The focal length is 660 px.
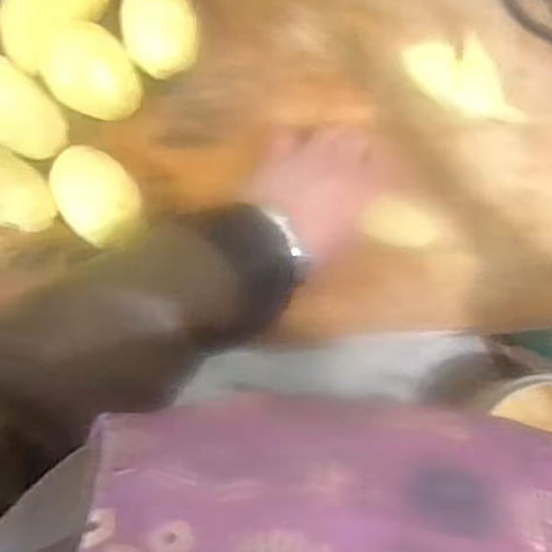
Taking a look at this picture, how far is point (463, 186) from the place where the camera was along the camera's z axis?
489mm

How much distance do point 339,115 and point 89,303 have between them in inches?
10.34

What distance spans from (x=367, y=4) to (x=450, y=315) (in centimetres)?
25.0

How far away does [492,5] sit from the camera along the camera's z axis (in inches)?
19.31

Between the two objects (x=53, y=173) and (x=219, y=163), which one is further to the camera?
(x=219, y=163)

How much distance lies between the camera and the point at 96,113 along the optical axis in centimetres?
48.4

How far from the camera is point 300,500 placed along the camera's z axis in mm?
169

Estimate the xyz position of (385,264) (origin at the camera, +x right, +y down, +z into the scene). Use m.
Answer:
(0.082, -0.009, 0.492)

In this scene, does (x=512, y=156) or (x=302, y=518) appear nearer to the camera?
(x=302, y=518)

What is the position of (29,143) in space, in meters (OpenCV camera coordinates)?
(-0.182, -0.098, 0.496)

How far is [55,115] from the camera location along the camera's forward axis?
49.6cm

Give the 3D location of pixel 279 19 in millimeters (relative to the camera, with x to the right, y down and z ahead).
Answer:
(3, -200, 512)

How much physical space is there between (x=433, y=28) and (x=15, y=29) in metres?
0.308

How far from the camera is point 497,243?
1.579 feet

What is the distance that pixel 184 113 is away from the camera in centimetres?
52.9

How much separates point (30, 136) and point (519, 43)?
0.371 m

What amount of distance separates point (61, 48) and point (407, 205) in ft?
0.886

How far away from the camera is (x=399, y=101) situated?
1.628ft

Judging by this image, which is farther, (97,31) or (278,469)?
(97,31)

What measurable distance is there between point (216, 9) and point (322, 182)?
0.617 feet

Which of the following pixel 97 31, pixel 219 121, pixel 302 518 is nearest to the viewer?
pixel 302 518

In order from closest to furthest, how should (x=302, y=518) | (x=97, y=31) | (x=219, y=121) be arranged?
(x=302, y=518)
(x=97, y=31)
(x=219, y=121)

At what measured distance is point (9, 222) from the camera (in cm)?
47.6
